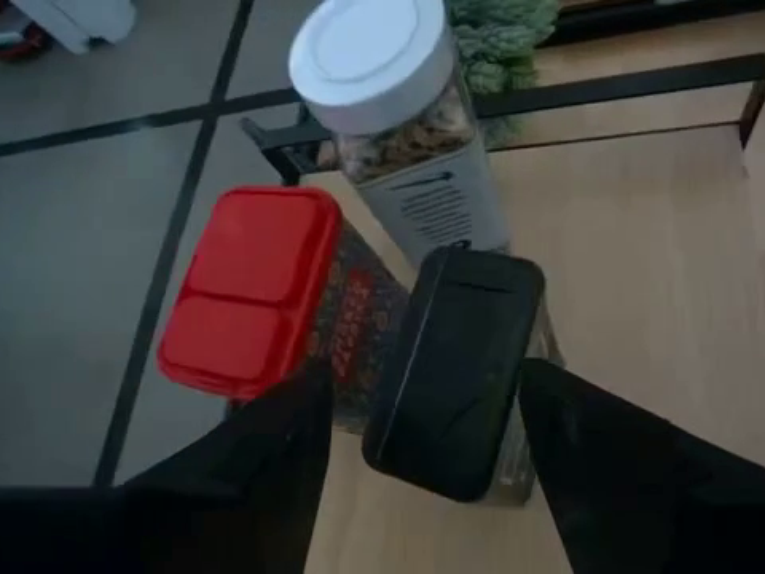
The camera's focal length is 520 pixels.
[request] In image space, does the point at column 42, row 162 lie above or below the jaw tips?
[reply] In the picture, the point at column 42, row 162 is above the jaw tips.
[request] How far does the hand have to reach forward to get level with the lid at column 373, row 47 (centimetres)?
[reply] 4.2 centimetres or so.
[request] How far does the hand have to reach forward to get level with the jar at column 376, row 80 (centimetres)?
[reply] 4.0 centimetres or so.
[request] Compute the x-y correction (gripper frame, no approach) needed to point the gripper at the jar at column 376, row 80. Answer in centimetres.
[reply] It's 1.2 centimetres to the left and 6.1 centimetres up.
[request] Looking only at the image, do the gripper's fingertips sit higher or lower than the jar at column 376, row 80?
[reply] In the image, the gripper's fingertips appear lower than the jar at column 376, row 80.
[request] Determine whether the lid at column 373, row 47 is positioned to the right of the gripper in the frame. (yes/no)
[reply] no
